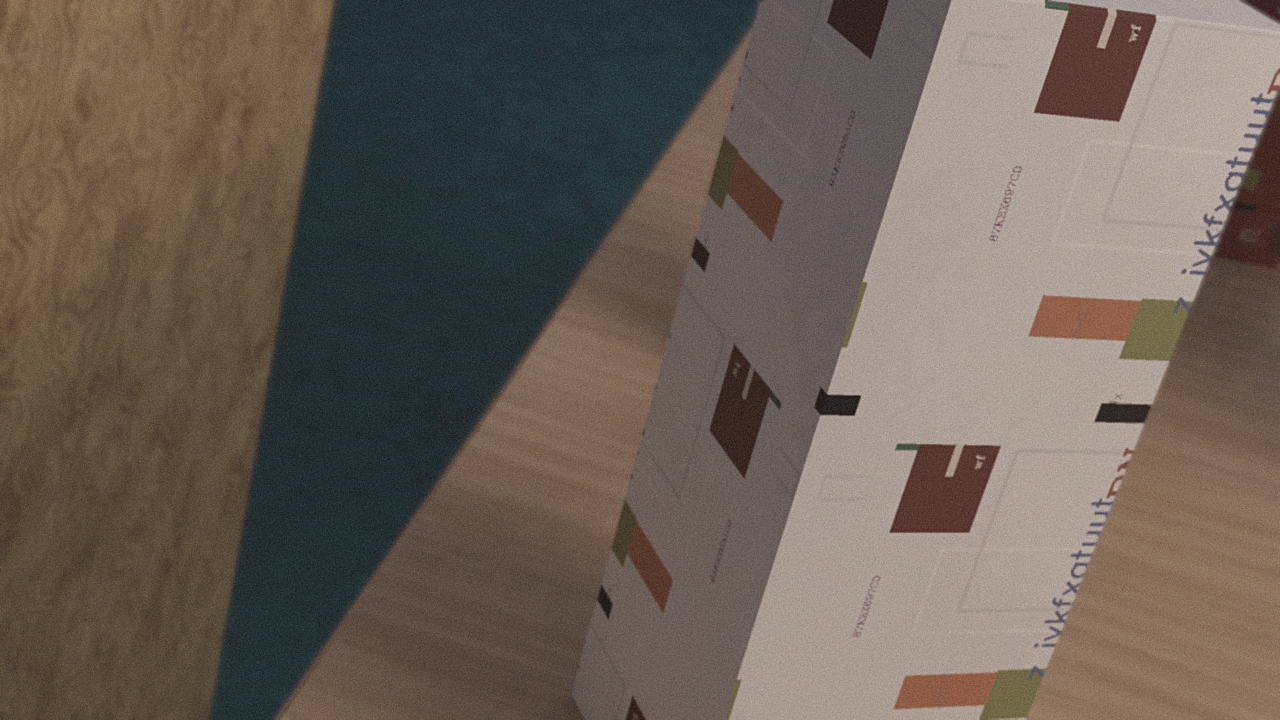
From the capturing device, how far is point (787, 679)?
399 mm

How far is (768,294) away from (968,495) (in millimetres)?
56

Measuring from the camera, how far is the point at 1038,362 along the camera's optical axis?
380mm

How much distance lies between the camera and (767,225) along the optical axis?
1.277ft

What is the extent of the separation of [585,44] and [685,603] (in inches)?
128.98

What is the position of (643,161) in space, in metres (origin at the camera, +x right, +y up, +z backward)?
(0.006, 0.316, -3.168)

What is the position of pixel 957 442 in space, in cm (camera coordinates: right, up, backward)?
(6.1, -1.6, -38.3)

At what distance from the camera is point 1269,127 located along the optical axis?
32.77 inches

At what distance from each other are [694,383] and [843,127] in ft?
0.247

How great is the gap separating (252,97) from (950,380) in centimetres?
69.5

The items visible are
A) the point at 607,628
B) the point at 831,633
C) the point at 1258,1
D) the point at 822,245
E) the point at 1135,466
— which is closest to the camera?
the point at 822,245

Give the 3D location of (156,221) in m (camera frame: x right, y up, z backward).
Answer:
(-0.226, 0.065, -0.929)

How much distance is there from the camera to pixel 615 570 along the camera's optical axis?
0.450 meters

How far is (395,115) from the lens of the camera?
3090mm

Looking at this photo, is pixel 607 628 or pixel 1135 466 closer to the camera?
pixel 607 628

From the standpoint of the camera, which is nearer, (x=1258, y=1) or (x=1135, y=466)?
(x=1135, y=466)

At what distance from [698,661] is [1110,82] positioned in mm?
144

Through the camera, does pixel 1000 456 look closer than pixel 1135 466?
Yes

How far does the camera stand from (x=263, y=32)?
3.258ft

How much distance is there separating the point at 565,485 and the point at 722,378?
0.160 meters

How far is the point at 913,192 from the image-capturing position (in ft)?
1.147

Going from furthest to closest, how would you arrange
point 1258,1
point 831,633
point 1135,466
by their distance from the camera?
point 1258,1
point 1135,466
point 831,633

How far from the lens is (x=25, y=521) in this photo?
88.6 centimetres
